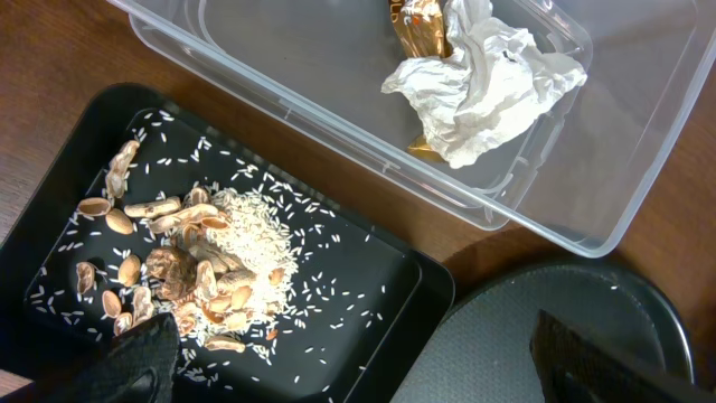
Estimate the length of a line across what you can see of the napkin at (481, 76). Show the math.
Real span ≈ 10.6 cm
Endpoints: (424, 134), (528, 30)
Span in pixels = √((528 − 424)² + (134 − 30)²) = 147 px
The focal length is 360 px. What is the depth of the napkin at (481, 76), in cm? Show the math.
Distance = focal length × real span / span in pixels = 360 × 10.6 / 147 = 26.0 cm
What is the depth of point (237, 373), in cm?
28.5
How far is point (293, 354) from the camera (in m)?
0.293
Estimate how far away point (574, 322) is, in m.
0.354
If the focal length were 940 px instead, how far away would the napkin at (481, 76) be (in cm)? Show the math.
Distance = focal length × real span / span in pixels = 940 × 10.6 / 147 = 67.8 cm
